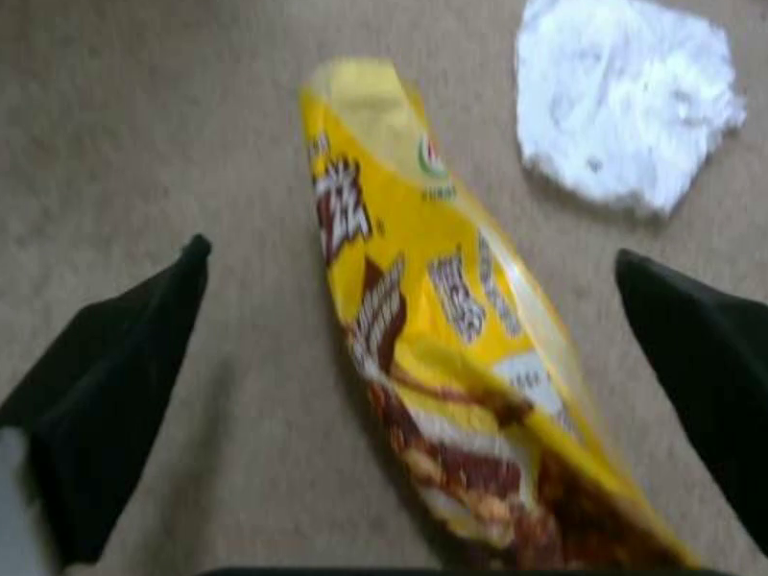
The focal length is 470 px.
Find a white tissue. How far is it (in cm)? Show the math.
Pixel: (626, 99)
Edge pixels: (515, 63), (721, 136)
Apparent span = sqrt((721 - 515)^2 + (136 - 63)^2) = 219 px
Actual span: about 10.7 cm
Distance = focal length * actual span / apparent span = 470 * 10.7 / 219 = 23.0 cm
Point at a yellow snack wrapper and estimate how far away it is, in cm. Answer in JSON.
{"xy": [460, 346], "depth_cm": 12.3}
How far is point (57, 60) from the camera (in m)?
0.184
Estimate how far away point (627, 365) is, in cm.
17.1
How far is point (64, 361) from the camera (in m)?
0.079
